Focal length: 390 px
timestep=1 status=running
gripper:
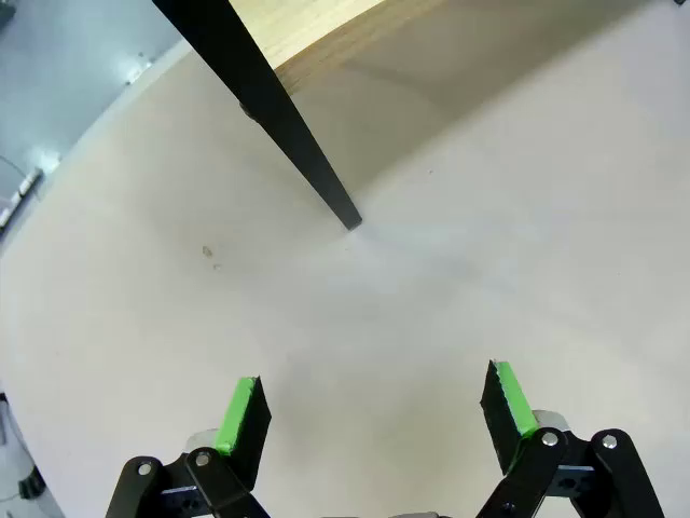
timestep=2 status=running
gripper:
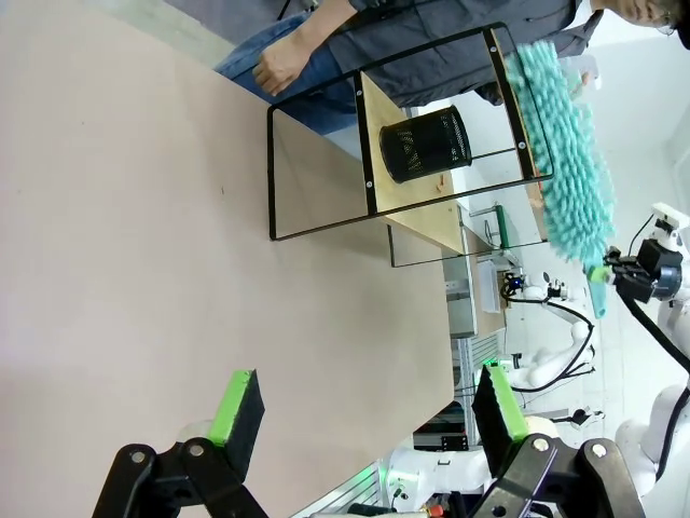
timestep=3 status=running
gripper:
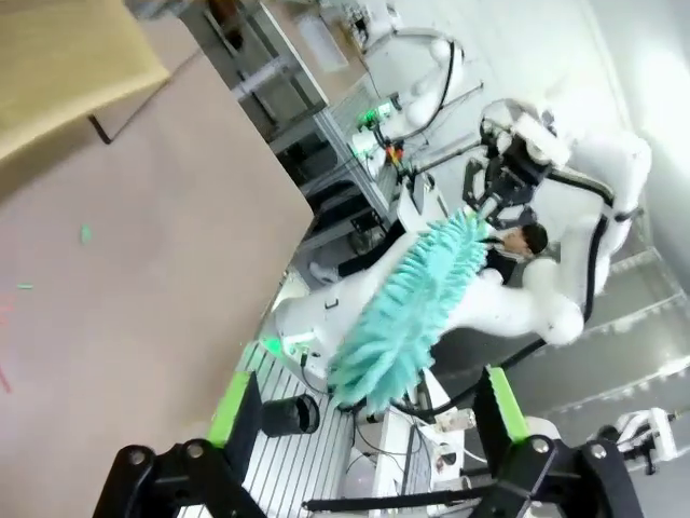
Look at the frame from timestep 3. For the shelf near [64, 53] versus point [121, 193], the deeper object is point [121, 193].
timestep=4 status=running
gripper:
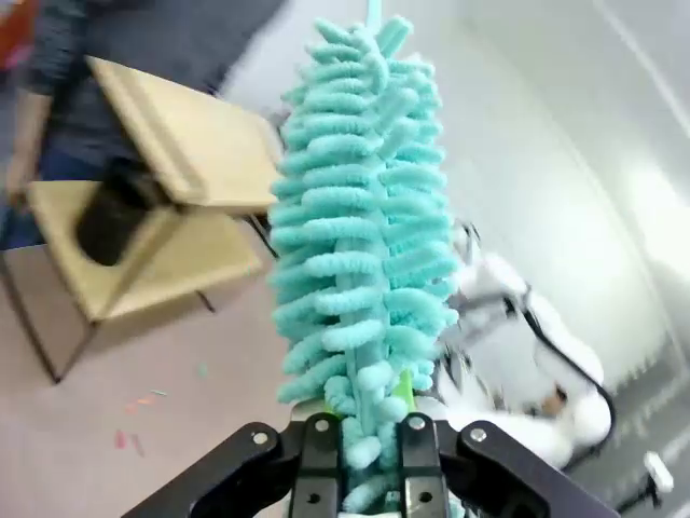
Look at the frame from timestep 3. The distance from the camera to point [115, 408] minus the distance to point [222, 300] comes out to -21 cm.
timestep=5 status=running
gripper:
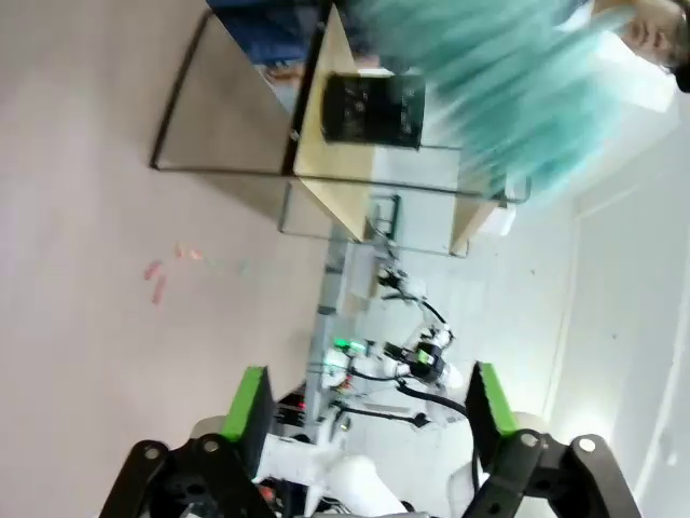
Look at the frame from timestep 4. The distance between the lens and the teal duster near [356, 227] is 12 cm.
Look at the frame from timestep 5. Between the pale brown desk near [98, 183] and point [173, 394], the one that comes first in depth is the pale brown desk near [98, 183].
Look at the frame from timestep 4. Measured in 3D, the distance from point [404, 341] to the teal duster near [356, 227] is 4 cm.
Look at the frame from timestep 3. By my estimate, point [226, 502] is 8 cm from the camera.
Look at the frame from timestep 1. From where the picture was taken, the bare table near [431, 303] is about 23 cm away.
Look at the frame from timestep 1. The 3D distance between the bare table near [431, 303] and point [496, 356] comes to 5 cm.
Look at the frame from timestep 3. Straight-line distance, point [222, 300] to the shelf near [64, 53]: 43 cm.
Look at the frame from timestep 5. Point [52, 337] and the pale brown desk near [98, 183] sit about 14 cm from each other.
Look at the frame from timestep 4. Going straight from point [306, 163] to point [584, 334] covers 388 cm.
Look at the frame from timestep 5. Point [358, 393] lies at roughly 281 cm from the camera.
